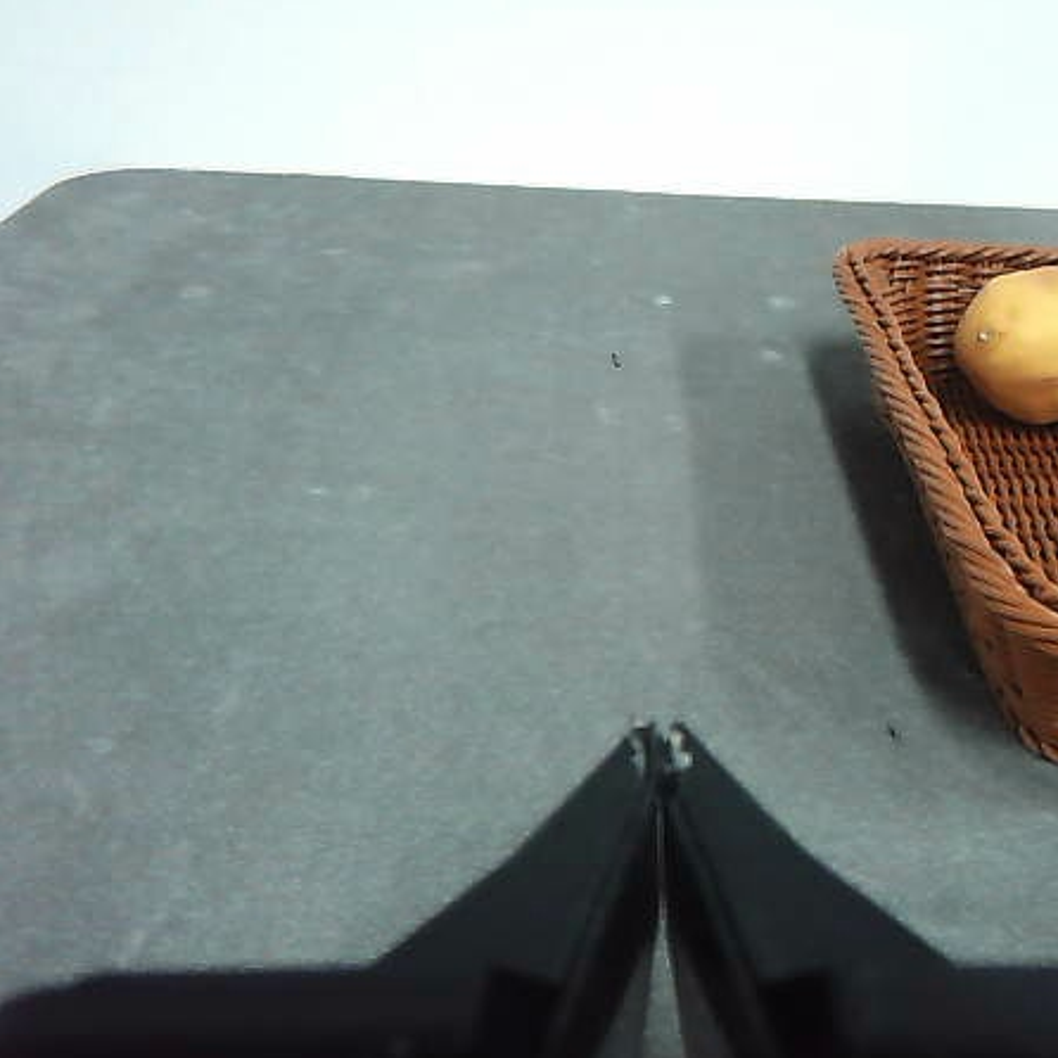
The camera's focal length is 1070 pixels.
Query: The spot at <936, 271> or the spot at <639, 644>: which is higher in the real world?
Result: The spot at <936, 271> is higher.
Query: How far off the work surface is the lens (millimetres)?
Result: The camera is at 208 millimeters.
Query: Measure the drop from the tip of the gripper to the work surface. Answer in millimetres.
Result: The drop is 115 millimeters.
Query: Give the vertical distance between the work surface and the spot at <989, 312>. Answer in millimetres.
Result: Its height is 58 millimeters.
